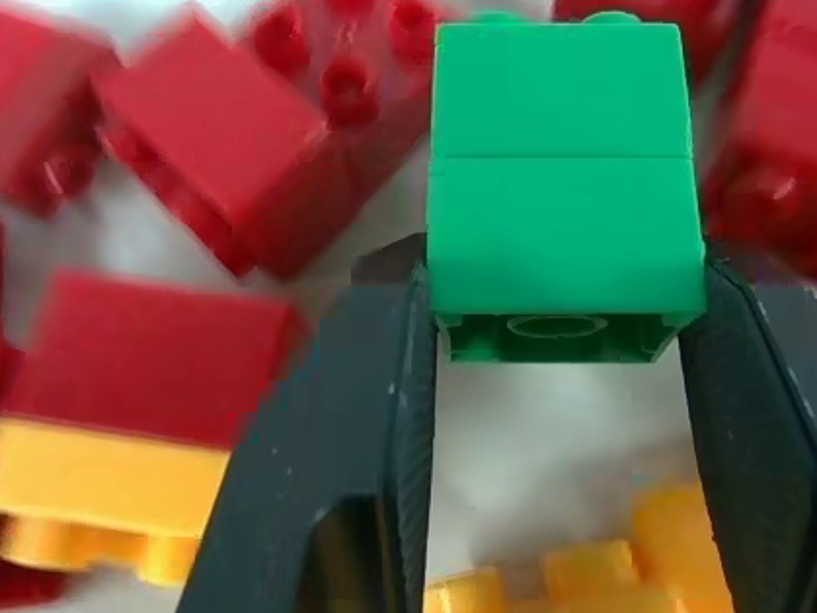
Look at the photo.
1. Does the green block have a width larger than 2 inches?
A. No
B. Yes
A. No
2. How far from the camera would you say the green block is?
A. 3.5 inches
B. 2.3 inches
A. 3.5 inches
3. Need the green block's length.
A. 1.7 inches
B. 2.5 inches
A. 1.7 inches
